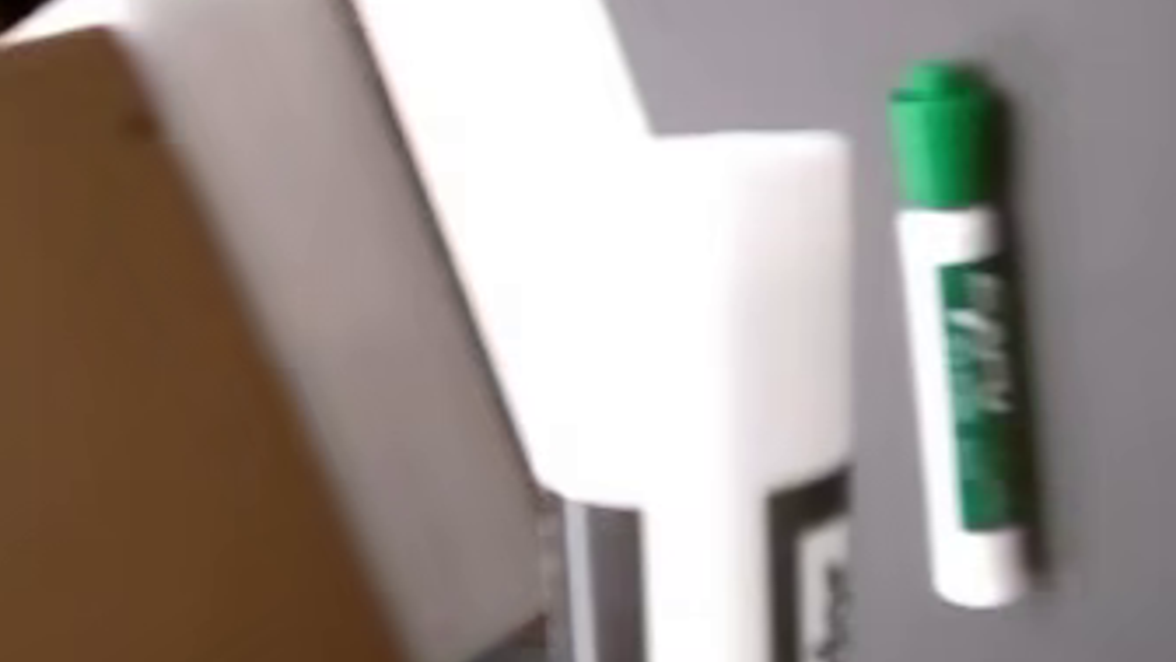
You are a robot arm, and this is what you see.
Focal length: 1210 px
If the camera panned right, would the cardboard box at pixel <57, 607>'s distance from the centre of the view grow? Yes.
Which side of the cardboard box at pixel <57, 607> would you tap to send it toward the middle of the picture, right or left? Left.
